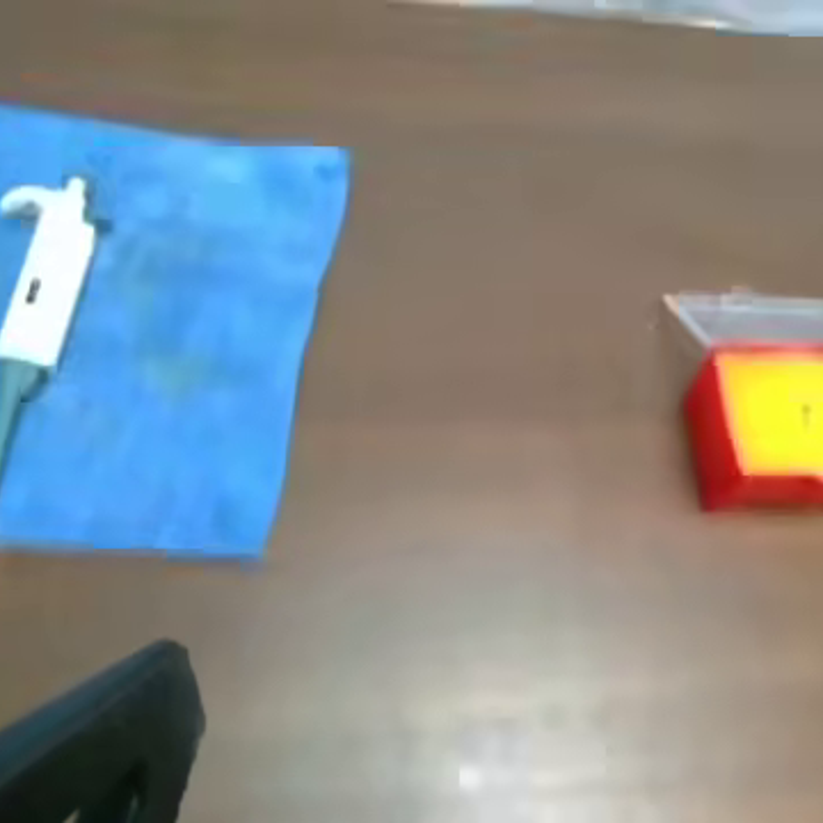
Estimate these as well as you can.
the cloth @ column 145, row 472 left-right relation to gripper	left
the cloth distance along gripper axis (centimetres)	26.7
